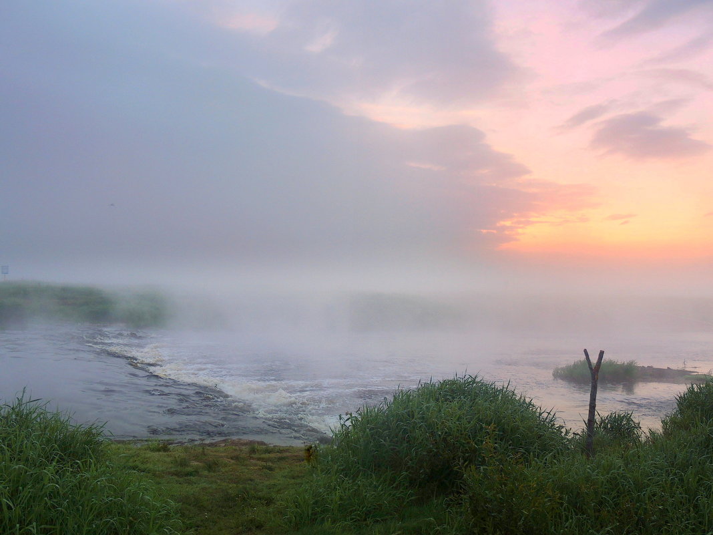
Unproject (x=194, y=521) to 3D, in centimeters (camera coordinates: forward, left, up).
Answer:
(509, 182, -285)

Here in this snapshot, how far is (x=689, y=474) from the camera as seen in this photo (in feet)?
17.9

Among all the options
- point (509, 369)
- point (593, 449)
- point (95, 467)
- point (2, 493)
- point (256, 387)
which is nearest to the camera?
point (2, 493)

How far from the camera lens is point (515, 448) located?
21.1 feet

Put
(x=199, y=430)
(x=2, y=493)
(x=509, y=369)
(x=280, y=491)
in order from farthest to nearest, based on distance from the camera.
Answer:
(x=509, y=369), (x=199, y=430), (x=280, y=491), (x=2, y=493)

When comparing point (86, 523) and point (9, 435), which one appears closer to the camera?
point (86, 523)

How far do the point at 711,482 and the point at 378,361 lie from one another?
22625 mm

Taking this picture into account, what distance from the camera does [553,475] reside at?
5348mm

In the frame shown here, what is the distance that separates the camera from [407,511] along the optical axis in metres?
5.35

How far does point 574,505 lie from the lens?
488 centimetres

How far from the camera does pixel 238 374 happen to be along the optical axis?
855 inches

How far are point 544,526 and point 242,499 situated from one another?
3645 mm

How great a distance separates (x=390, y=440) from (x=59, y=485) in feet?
13.1

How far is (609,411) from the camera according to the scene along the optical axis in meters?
15.0

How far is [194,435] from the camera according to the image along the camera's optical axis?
11.7 m

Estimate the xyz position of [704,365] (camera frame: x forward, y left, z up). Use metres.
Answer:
(25.67, -19.70, -5.51)

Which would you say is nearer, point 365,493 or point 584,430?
point 365,493

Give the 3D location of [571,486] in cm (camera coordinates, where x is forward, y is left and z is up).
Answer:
(500, -236, -241)

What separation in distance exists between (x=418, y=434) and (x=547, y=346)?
32361 mm

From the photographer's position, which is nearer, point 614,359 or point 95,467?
point 95,467

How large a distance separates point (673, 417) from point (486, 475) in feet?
22.5

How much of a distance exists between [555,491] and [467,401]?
278cm

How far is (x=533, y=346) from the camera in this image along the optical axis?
35.5 metres
